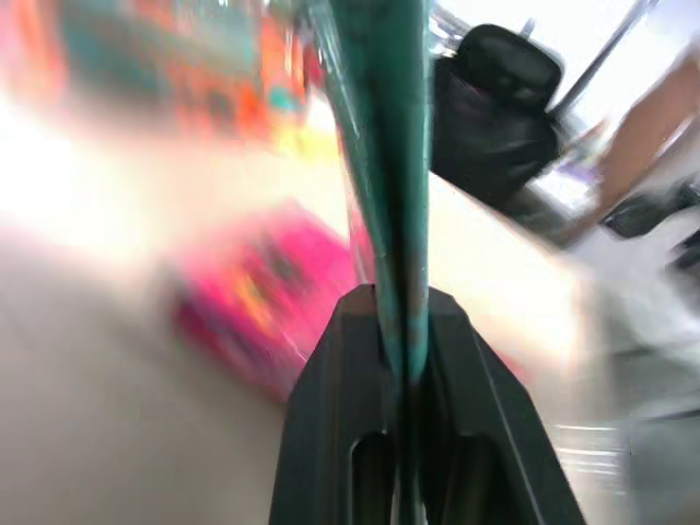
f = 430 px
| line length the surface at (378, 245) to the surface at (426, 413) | 2.7cm |
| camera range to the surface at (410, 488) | 6.8cm |
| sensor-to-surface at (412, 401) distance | 6.8cm |
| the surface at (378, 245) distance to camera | 6.5cm |
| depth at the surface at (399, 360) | 6.7cm |
